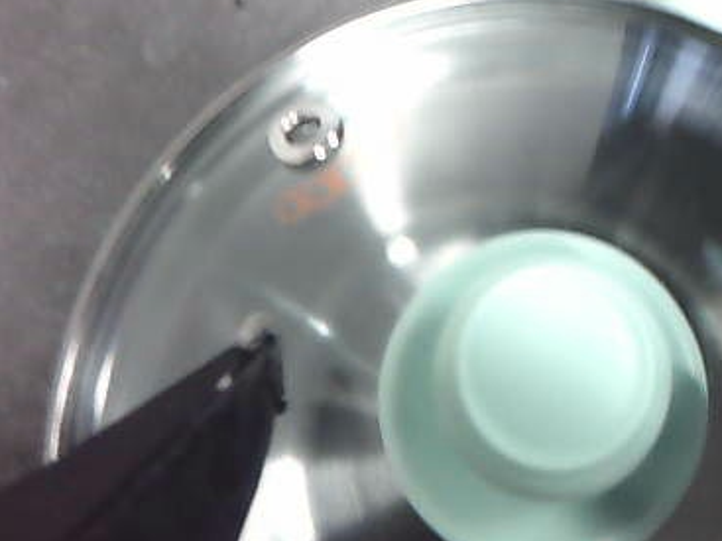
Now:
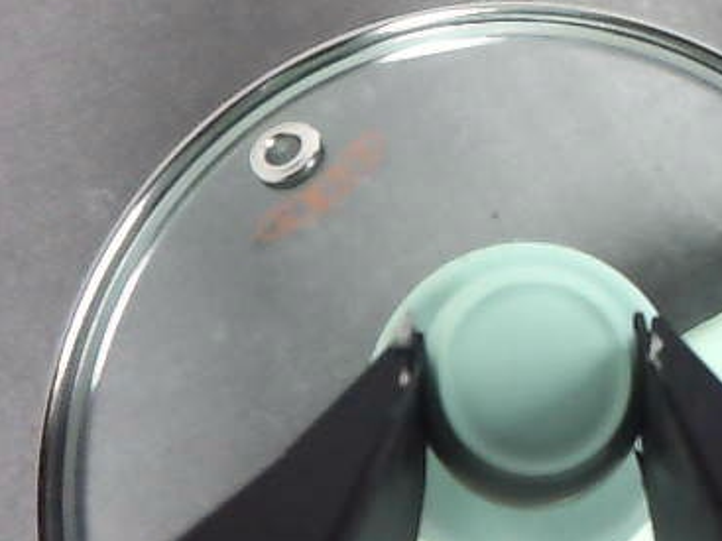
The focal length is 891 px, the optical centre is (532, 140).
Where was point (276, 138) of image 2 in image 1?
moved
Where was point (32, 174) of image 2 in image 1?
out of view
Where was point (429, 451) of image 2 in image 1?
on the gripper
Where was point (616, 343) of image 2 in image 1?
moved
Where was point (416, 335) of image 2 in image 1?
on the gripper
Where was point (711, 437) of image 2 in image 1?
on the gripper
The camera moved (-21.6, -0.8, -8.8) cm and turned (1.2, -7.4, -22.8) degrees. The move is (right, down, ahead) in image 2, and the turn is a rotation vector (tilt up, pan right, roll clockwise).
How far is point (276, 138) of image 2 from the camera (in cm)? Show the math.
Same point in image 1: it moved, so can't triangulate
Estimated depth ≈ 16.6 cm
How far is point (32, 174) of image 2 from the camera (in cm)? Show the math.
Same point in image 1: out of view, so can't triangulate
Estimated depth ≈ 37.7 cm
